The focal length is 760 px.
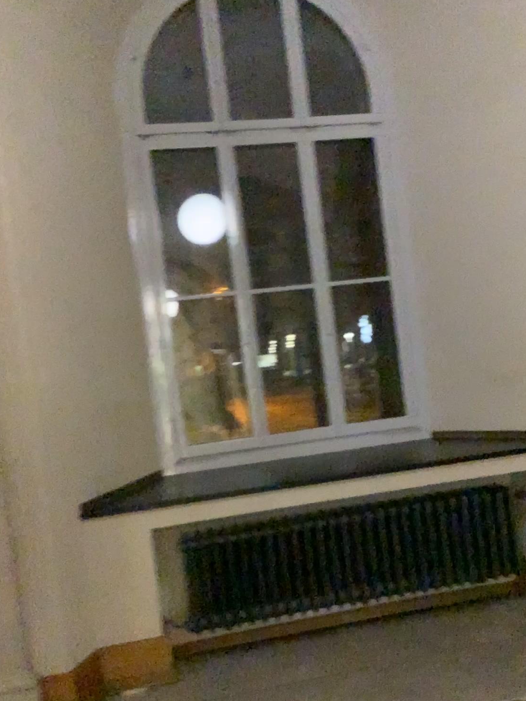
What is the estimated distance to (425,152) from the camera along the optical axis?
5.01 meters

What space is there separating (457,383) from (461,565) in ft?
4.06

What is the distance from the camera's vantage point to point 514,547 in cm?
429

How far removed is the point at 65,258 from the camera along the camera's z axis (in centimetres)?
400

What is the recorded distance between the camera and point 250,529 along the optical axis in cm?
398

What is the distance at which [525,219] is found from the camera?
4474 millimetres

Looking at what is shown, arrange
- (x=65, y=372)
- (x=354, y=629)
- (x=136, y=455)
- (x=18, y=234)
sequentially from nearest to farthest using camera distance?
(x=18, y=234) → (x=65, y=372) → (x=354, y=629) → (x=136, y=455)

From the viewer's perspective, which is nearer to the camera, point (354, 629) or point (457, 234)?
point (354, 629)

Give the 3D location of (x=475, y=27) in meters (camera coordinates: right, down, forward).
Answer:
(1.28, -1.95, 4.66)

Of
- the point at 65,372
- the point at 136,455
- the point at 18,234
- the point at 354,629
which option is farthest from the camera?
the point at 136,455

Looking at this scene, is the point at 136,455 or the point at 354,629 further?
the point at 136,455

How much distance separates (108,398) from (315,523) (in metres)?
1.35

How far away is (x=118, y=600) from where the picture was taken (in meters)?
3.79

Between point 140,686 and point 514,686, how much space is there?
177 cm

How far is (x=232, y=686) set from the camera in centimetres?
358

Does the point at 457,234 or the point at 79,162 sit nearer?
the point at 79,162

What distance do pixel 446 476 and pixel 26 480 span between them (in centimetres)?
220

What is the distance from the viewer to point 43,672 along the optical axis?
3404 millimetres

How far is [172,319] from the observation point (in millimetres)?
4981

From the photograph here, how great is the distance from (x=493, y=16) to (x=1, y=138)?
9.59 ft

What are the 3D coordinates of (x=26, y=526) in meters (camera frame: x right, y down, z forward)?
(-1.07, 0.79, 3.43)

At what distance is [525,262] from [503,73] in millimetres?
1113

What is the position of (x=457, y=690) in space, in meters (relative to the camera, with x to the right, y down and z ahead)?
(0.84, 1.46, 3.22)
